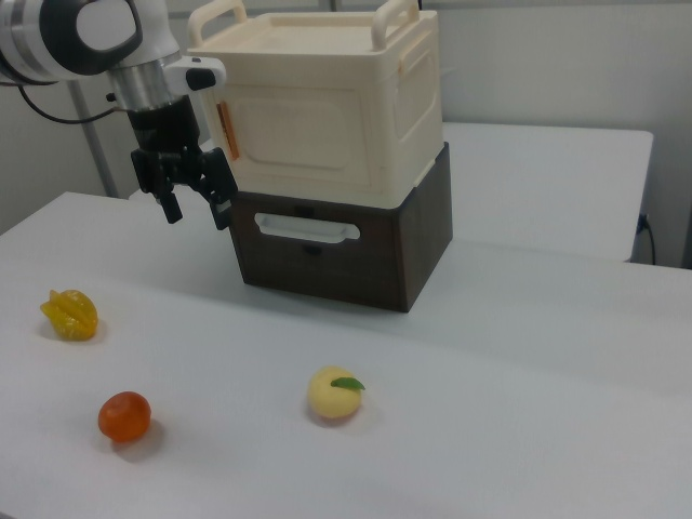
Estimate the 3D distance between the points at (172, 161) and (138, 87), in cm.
10.7
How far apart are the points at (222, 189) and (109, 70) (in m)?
0.180
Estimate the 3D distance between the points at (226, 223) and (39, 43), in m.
0.292
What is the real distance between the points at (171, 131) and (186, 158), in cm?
3.9
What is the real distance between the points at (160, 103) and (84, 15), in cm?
14.2
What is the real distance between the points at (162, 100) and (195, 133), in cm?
6.1
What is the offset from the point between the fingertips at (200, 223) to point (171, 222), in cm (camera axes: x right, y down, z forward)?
-4.3, -0.2, 1.6
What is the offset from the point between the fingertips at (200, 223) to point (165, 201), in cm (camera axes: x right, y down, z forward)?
-4.7, -2.9, 0.4
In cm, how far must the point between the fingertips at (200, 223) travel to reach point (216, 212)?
5.6
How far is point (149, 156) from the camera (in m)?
0.831
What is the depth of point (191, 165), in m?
0.795
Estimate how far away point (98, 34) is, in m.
0.646
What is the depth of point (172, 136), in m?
0.770
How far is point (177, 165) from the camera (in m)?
0.798
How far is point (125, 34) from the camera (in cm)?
67.1
